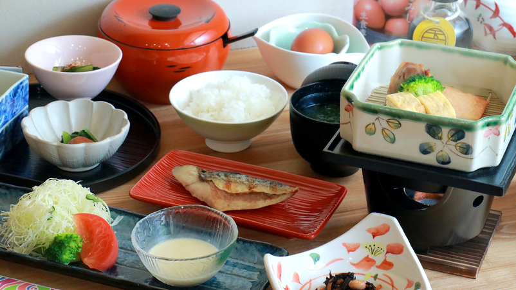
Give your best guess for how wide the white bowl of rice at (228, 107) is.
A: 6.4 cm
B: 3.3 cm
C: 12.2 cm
C
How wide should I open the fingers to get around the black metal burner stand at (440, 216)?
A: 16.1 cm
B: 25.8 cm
A
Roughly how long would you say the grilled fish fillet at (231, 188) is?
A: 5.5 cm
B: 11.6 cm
B
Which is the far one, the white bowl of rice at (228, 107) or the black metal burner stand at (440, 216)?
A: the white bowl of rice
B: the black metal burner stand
A
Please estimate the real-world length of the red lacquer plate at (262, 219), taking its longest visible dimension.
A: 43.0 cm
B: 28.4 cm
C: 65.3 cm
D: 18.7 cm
D
